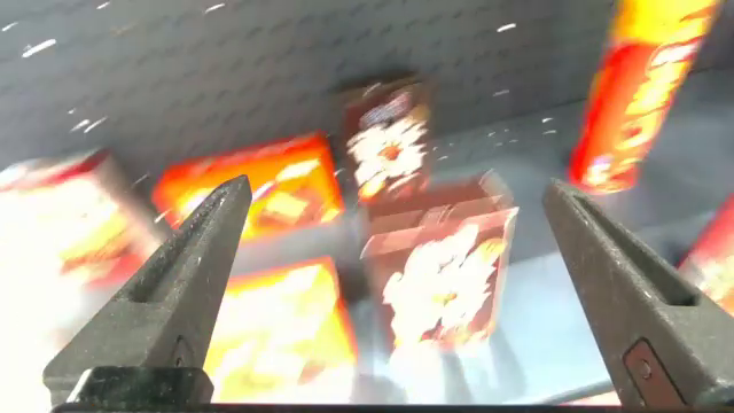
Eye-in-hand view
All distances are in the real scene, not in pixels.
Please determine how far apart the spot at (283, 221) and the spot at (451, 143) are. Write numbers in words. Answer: twenty-two centimetres
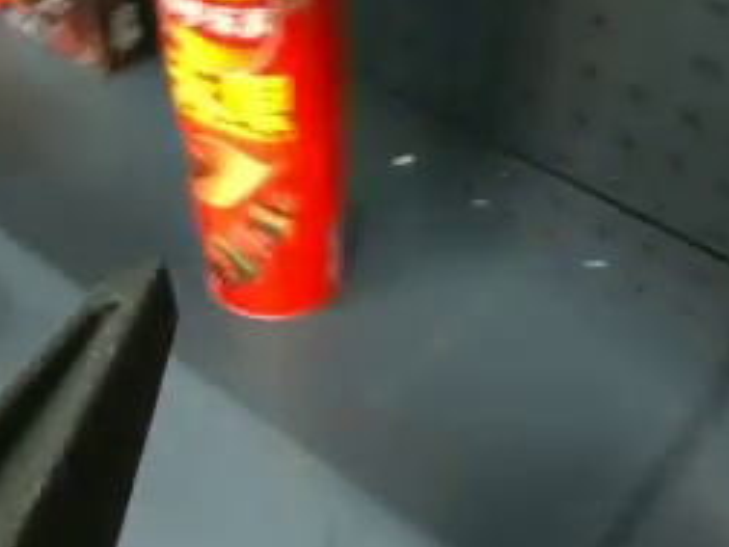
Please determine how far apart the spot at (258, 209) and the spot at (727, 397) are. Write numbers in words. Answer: twenty-three centimetres
